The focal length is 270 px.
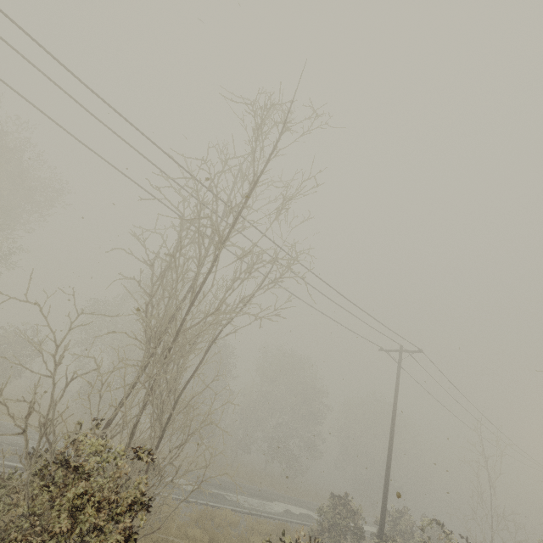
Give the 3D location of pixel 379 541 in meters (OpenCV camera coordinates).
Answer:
(5.37, 13.41, 13.48)

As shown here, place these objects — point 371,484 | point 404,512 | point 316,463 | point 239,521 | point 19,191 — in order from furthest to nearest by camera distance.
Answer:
point 316,463
point 371,484
point 19,191
point 404,512
point 239,521

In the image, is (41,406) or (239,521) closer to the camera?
(239,521)

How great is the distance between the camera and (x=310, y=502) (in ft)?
92.1

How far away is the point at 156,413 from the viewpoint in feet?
28.1

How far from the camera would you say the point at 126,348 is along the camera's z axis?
80.7ft

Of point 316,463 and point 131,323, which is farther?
point 316,463

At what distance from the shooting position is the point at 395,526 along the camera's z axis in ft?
59.1

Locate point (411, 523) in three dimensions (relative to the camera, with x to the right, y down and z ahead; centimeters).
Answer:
(922, 1668, 1794)

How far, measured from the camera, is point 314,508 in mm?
25328

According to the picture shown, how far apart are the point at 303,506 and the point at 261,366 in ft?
60.0

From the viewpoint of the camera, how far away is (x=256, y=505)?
1919 cm

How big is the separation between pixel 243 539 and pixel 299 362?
28.6 m

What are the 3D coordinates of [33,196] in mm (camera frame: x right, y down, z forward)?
(-20476, -6460, 23359)

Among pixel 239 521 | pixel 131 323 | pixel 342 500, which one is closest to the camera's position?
pixel 239 521

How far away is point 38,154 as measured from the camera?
23484mm

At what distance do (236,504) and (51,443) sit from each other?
1547cm

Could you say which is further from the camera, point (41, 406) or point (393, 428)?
point (41, 406)
